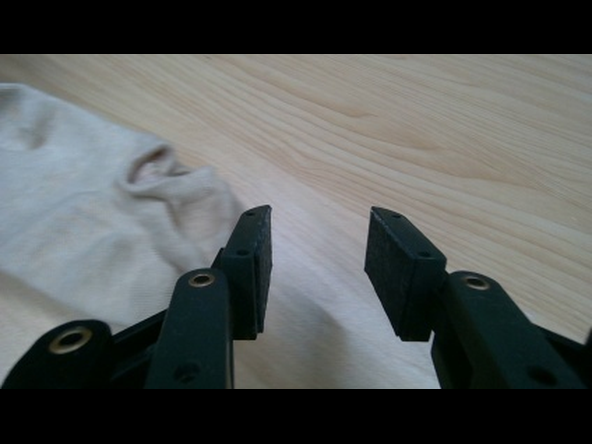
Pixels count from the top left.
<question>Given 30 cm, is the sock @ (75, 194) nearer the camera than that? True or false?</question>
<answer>true</answer>
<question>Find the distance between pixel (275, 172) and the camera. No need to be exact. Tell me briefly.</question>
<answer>Its depth is about 17 cm.</answer>
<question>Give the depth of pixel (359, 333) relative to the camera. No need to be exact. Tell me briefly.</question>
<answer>Somewhere near 12 cm.</answer>
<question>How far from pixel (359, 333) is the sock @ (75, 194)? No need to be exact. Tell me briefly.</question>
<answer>They're about 14 cm apart.</answer>
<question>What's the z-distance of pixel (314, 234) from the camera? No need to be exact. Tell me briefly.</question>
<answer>About 15 cm.</answer>
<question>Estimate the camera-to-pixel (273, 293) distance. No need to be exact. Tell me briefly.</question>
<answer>Depth: 13 cm.</answer>
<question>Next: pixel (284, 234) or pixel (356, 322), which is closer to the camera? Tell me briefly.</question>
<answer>Pixel (356, 322) is in front.</answer>
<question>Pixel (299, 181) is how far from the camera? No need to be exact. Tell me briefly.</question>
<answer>About 17 cm.</answer>
